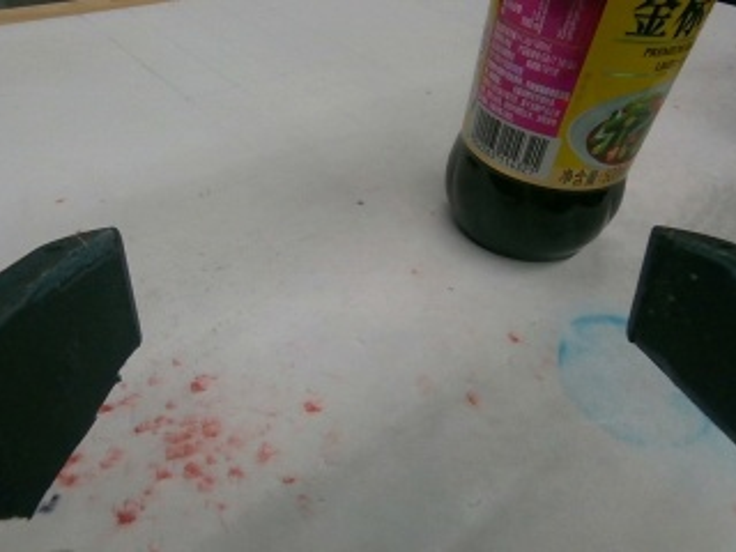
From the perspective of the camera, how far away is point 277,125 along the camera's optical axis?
24.8 cm

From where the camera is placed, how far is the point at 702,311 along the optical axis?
0.075 m

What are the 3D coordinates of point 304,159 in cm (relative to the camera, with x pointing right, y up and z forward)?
(-2.9, 5.3, 22.7)

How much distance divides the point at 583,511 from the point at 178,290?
133 millimetres

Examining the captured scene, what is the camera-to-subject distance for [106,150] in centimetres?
21.9

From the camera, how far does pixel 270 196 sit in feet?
0.671

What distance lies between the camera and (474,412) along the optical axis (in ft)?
0.464

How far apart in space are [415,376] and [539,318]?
5.1 cm

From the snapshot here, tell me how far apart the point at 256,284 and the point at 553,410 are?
0.331 feet

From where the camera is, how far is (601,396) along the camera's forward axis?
14.9 cm

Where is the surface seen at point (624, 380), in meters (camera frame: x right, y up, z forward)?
(0.079, -0.032, 0.154)

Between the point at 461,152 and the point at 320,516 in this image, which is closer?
the point at 320,516

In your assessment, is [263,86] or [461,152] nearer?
[461,152]

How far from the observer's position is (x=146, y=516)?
0.372ft

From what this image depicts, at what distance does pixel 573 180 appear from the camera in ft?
0.540

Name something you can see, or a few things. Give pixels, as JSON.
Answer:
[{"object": "faint blue ring", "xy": [617, 380]}]

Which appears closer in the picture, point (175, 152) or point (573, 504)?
point (573, 504)

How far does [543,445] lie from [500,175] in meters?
0.088
